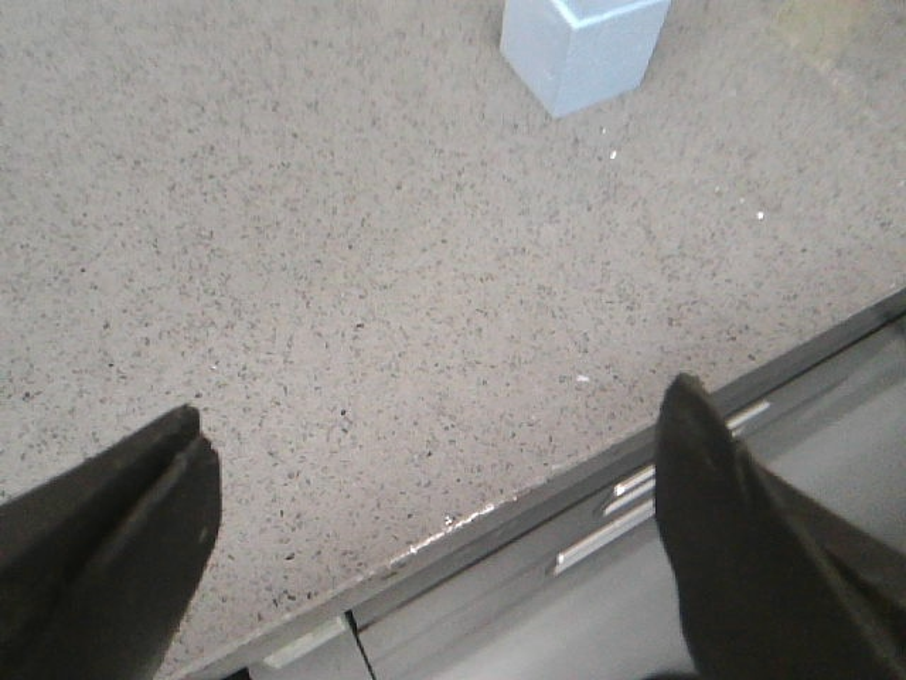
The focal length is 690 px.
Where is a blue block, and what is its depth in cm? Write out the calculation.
Position in the image: (581, 53)
Edge pixels: (507, 58), (649, 58)
Apparent span = 649 - 507 = 142 px
Actual span ≈ 7.8 cm
Depth = focal length × actual span / apparent span = 690 × 7.8 / 142 = 37.9 cm
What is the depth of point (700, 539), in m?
0.093
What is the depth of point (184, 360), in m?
0.299
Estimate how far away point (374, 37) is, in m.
0.411
